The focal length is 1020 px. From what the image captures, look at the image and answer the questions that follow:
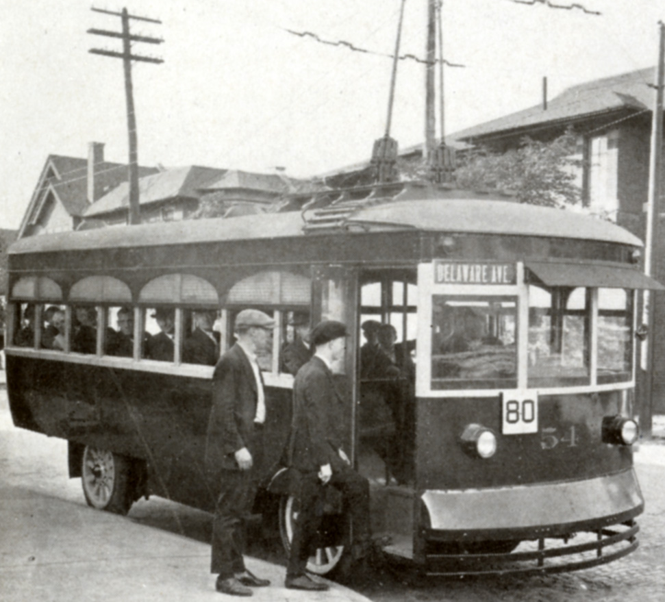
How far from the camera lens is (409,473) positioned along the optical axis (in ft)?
24.6

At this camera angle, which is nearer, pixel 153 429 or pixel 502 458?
pixel 502 458

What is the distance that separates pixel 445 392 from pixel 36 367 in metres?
6.21

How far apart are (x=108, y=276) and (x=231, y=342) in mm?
2385

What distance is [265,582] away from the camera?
22.4 ft

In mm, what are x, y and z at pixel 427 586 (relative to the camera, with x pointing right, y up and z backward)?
(700, -2100, -7542)

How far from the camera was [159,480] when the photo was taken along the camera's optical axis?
9321 mm

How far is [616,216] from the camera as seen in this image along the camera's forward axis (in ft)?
85.7

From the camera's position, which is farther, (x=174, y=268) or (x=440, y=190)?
(x=174, y=268)

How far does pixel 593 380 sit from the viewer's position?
729 centimetres

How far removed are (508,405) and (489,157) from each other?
16.0 m

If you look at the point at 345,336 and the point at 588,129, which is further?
the point at 588,129

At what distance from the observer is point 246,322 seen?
6729 mm

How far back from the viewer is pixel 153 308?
371 inches

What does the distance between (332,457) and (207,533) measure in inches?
130

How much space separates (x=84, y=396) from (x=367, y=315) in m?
3.83

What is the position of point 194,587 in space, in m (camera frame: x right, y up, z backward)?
(-0.91, -1.87, -6.71)

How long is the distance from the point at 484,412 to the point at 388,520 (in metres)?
1.02

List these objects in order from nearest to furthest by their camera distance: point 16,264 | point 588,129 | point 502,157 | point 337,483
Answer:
point 337,483, point 16,264, point 502,157, point 588,129

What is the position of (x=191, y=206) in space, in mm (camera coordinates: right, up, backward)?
(-6706, 4492, -48646)

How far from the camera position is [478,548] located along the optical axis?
7237 millimetres

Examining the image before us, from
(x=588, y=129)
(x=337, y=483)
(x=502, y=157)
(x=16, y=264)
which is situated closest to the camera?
(x=337, y=483)

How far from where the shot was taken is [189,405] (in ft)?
28.8
